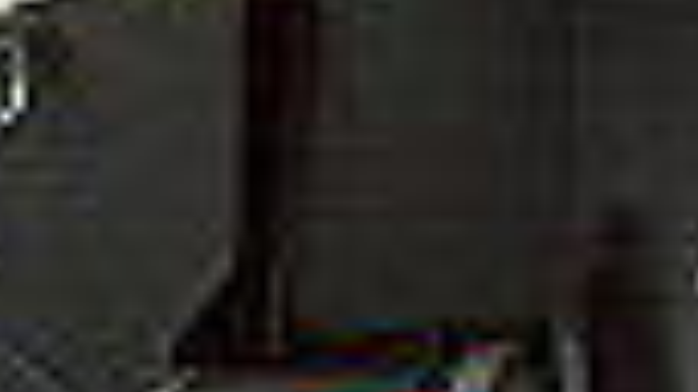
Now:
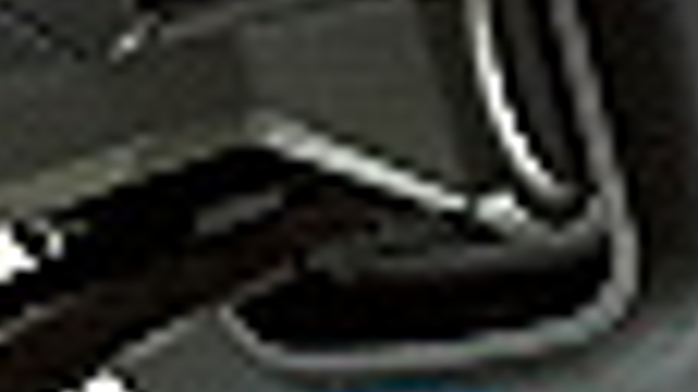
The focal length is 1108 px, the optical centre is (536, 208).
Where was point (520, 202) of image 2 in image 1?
out of view
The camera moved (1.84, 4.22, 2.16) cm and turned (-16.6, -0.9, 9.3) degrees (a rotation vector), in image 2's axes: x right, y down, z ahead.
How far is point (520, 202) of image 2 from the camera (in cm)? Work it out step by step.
Same point in image 1: out of view, so can't triangulate
Depth: about 38.6 cm
